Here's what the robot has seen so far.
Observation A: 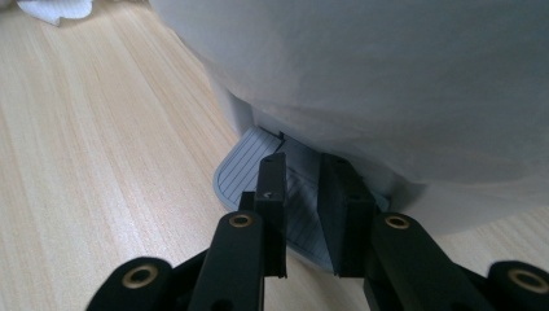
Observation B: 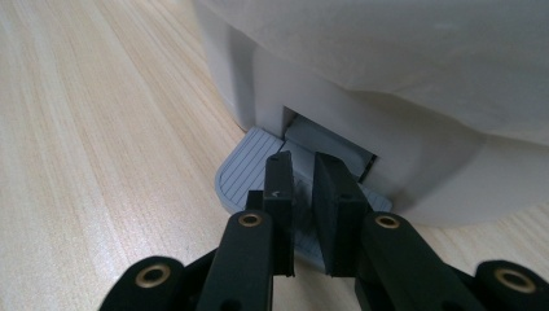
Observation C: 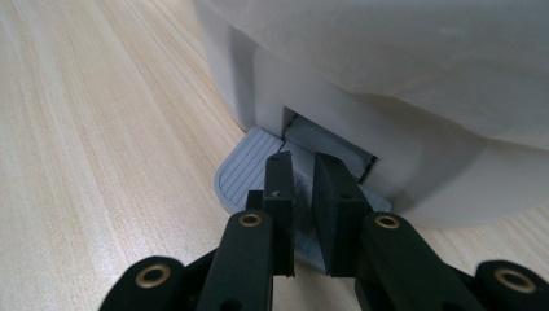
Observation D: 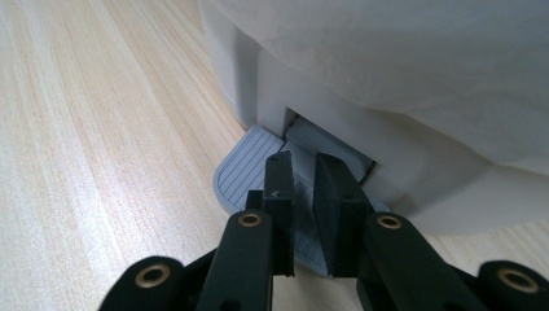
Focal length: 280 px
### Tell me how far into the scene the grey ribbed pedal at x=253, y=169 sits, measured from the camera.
3.8 inches

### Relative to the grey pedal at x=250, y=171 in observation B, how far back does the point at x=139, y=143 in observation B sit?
1.4 inches

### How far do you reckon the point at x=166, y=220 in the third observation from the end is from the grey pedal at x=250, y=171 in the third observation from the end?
1.8 inches

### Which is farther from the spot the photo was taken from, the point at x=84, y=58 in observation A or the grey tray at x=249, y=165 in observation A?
the point at x=84, y=58 in observation A

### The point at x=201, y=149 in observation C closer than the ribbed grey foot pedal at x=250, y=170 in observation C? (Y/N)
N

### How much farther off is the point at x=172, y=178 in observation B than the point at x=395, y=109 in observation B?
2.5 inches

